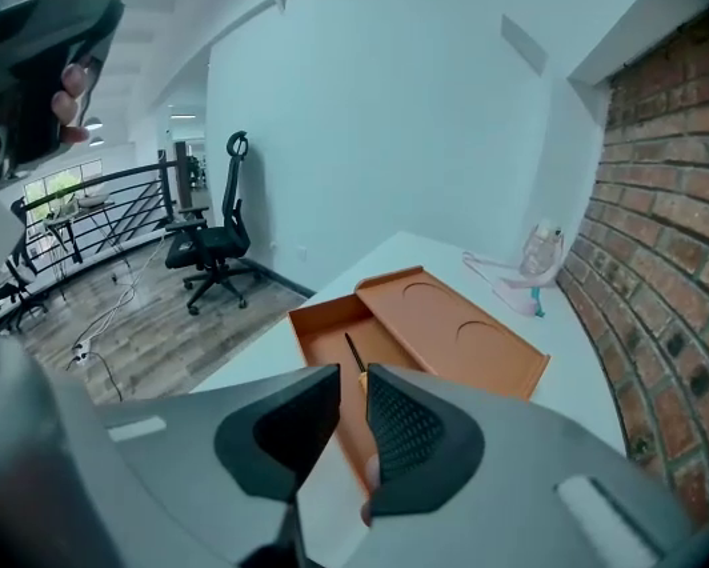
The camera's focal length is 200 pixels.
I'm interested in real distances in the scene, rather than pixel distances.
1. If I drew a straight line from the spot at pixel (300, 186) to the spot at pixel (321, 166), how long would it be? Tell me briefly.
Roughly 206 mm in a straight line.
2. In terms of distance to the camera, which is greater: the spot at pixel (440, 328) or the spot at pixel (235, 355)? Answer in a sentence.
The more distant is the spot at pixel (235, 355).
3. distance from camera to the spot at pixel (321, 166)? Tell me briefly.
Close to 976 mm.
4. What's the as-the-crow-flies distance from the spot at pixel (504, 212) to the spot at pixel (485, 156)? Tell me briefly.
~231 mm
